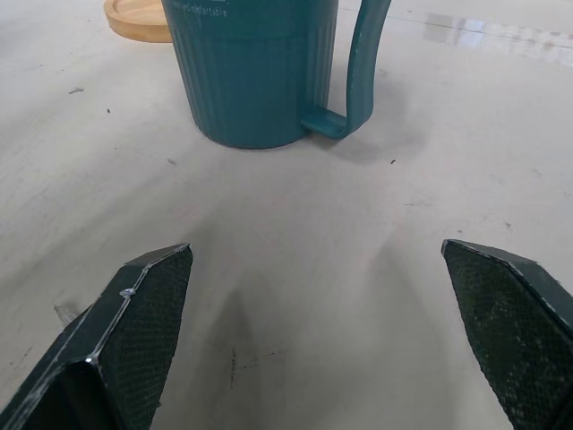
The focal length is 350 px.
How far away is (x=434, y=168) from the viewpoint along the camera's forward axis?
155 mm

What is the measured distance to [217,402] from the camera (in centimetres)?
9.4

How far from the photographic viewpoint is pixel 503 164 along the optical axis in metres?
0.157

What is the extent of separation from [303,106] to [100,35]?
19.3 cm

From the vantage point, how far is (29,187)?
5.95 inches

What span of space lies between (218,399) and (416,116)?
0.517 feet

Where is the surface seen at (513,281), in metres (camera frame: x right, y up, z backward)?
(0.047, -0.013, -0.071)

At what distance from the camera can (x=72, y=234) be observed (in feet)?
0.435

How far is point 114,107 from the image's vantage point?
189 millimetres

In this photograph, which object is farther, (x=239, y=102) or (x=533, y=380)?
(x=239, y=102)

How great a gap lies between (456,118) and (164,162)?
0.146 meters

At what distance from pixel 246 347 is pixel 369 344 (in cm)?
3.6

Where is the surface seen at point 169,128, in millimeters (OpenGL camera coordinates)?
(-57, 43, -177)

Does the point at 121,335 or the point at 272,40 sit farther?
the point at 272,40

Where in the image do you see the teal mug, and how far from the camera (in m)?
(260, 72), 0.135 m

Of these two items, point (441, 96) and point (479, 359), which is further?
point (441, 96)

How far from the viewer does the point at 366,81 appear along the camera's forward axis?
14.4cm

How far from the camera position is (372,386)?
97 millimetres
